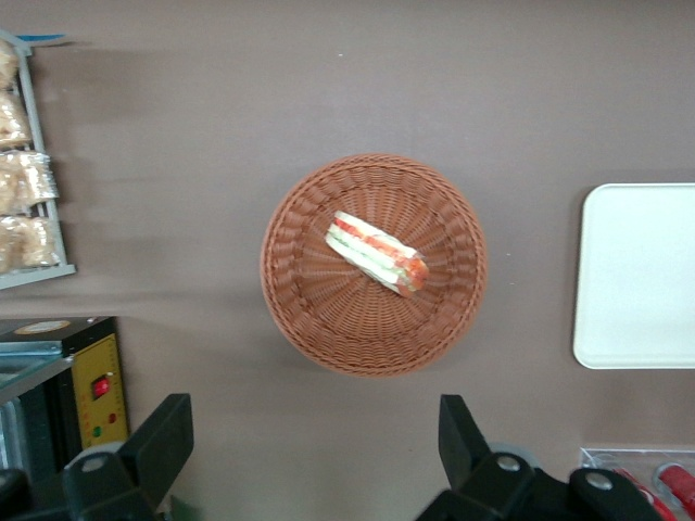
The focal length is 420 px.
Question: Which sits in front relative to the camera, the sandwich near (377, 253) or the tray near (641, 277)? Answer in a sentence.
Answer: The sandwich is closer.

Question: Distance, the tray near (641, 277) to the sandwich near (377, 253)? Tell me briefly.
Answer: Around 39.5 centimeters.

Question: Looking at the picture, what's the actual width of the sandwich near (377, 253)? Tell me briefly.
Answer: Probably around 5.1 centimeters.

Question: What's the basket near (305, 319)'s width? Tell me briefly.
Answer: The basket near (305, 319): about 29.1 centimeters.

